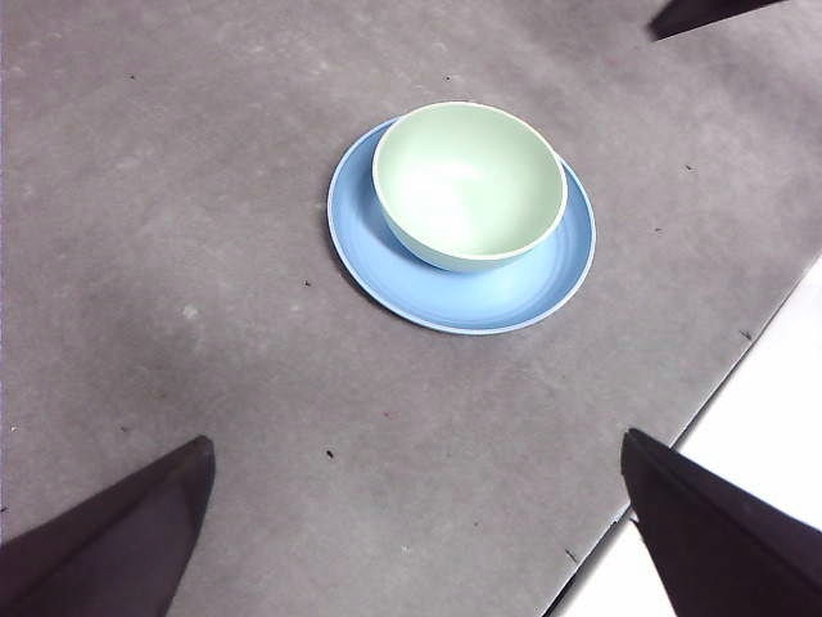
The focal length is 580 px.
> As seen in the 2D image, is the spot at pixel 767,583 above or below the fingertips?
below
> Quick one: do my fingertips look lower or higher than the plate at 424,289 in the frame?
lower
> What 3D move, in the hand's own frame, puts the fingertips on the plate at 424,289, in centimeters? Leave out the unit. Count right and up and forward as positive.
0.2, -6.3, 29.5
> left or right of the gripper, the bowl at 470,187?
right
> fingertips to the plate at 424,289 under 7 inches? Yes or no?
no
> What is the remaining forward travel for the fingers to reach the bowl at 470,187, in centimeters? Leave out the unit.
36.6
